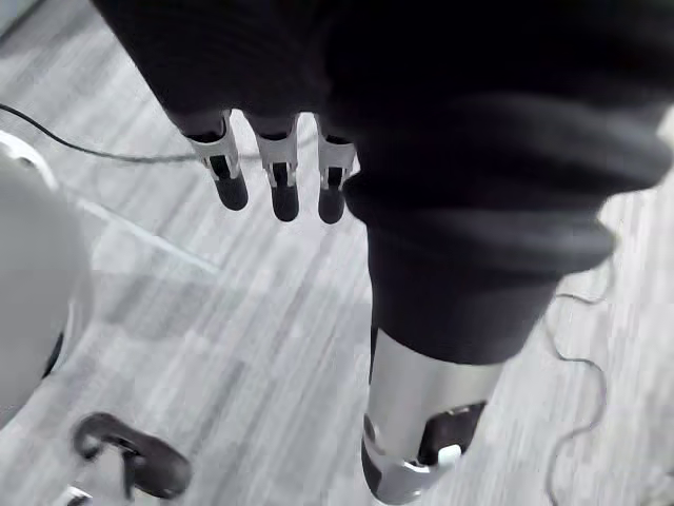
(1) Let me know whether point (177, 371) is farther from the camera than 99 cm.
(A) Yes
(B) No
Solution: (B) No
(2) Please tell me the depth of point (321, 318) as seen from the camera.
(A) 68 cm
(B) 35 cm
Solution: (A) 68 cm
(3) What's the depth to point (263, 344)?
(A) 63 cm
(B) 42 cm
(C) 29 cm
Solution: (A) 63 cm
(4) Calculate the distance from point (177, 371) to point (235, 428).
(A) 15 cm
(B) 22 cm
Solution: (A) 15 cm
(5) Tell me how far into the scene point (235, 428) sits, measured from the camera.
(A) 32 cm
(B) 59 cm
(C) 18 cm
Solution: (B) 59 cm
